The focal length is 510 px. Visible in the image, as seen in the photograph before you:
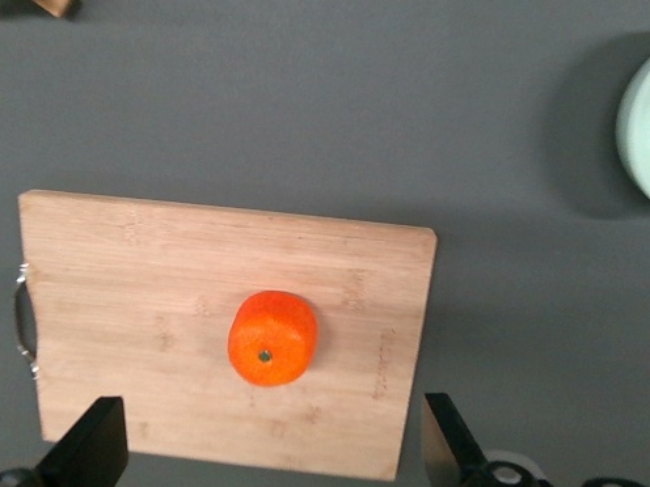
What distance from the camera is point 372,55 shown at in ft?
1.20

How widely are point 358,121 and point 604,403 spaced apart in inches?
12.80

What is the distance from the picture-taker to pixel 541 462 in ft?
1.54

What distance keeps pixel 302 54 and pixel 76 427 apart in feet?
1.00

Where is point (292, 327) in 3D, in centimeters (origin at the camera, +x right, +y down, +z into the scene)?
(-2.3, 6.1, 36.7)

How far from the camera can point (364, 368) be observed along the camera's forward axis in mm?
431

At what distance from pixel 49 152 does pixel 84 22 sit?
104 mm

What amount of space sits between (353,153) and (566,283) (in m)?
0.20

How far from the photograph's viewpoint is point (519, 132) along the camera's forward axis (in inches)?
14.91

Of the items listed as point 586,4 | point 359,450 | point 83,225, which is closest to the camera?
point 586,4

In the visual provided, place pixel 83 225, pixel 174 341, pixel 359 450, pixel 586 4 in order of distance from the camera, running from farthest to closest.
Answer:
pixel 359 450
pixel 174 341
pixel 83 225
pixel 586 4

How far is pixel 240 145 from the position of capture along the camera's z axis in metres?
0.39

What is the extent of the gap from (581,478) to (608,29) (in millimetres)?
385

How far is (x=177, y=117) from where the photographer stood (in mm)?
382

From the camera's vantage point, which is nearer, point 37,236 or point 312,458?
point 37,236

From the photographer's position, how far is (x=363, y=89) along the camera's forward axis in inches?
14.66

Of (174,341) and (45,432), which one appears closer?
(174,341)

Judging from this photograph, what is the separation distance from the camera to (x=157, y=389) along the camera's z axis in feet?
1.47

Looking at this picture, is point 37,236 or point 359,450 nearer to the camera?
point 37,236

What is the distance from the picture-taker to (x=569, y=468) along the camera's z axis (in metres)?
0.47

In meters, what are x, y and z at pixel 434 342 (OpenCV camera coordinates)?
(0.092, 0.084, 0.435)

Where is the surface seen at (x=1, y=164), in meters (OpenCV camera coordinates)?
(-0.260, -0.064, 0.397)

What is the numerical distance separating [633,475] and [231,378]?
37.5 cm
